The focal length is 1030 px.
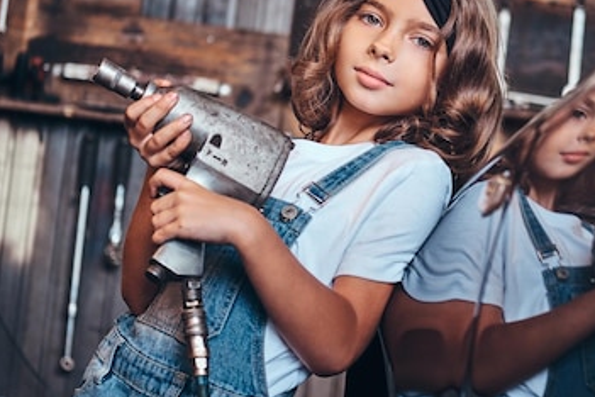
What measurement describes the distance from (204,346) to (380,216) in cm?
26

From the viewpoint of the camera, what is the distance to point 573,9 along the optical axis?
3.62 m

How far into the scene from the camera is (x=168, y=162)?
1.42 meters

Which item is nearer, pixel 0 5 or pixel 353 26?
pixel 353 26

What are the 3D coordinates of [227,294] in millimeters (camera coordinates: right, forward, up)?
(-85, 1291, -118)

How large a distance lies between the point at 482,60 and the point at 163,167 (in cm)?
50

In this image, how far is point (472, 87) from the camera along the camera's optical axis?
153 cm

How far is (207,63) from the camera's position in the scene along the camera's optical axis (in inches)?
147

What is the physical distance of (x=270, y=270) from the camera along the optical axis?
1197 mm

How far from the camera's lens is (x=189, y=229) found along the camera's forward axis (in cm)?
122

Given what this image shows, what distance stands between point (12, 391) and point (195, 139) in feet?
9.03

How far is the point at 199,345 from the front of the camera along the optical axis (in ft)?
3.91

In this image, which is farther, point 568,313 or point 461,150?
point 461,150

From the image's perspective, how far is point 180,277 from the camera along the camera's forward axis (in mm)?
1252

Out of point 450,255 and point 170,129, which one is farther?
point 170,129

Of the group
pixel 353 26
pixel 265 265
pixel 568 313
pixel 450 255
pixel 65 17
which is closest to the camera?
pixel 568 313

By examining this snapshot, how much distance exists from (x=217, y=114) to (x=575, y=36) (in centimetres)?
251

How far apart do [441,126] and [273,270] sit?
43 centimetres

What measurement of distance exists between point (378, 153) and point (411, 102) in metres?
0.14

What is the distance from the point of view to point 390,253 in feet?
3.99

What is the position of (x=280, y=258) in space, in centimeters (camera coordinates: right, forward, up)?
(-2, 121, -7)

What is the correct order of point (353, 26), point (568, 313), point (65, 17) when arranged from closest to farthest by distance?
point (568, 313), point (353, 26), point (65, 17)

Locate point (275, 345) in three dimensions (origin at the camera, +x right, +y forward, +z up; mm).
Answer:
(-25, 1233, -173)
